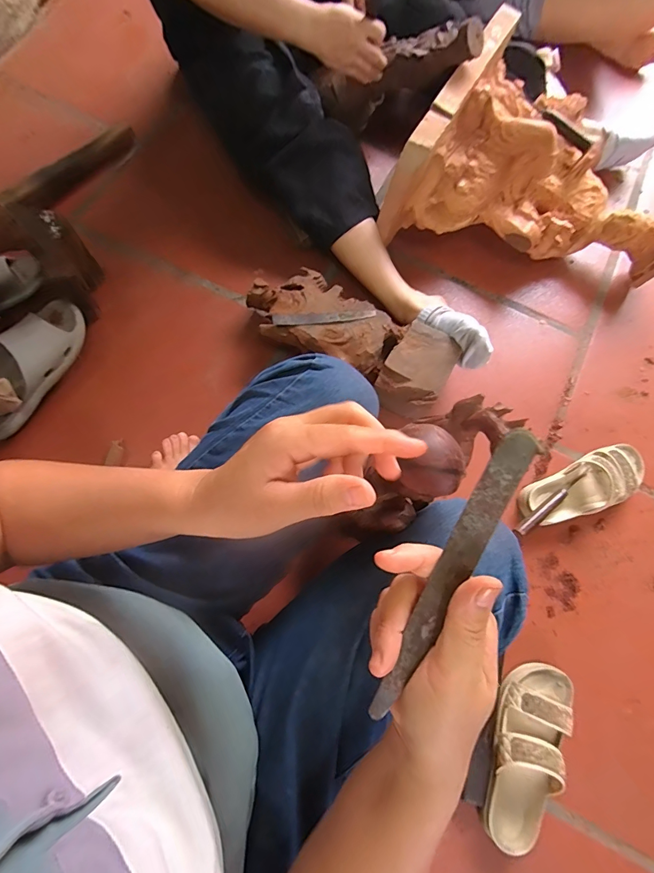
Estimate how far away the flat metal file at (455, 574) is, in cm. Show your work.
Edge pixels: (527, 429), (371, 719)
Actual size ≈ 17.8 cm
Size in the image = √((527 - 371)² + (719 - 429)²) = 329 px
Focal length ≈ 390 px
Distance from the camera = focal length × actual size / size in the image = 390 × 17.8 / 329 = 21.1 cm
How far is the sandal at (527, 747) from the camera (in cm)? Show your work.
Edge pixels: (543, 663), (515, 857)
Actual size ≈ 26.8 cm
Size in the image = √((543 - 515)² + (857 - 663)²) = 196 px
Distance from the camera = focal length × actual size / size in the image = 390 × 26.8 / 196 = 53.3 cm
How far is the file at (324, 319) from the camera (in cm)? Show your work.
Edge pixels: (270, 320), (377, 315)
Actual size ≈ 18.2 cm
Size in the image = √((377 - 270)² + (320 - 315)²) = 107 px
Distance from the camera = focal length × actual size / size in the image = 390 × 18.2 / 107 = 66.3 cm
